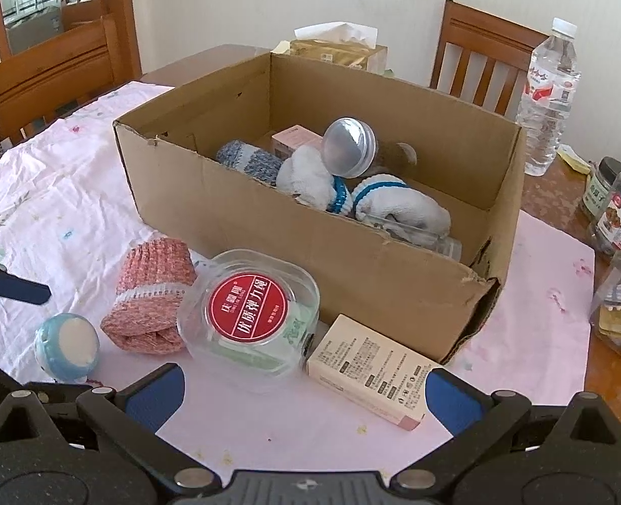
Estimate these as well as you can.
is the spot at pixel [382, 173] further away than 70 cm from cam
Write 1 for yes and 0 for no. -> 0
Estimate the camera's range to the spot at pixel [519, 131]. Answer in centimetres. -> 29.3
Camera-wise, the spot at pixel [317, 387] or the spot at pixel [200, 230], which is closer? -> spot at pixel [317, 387]
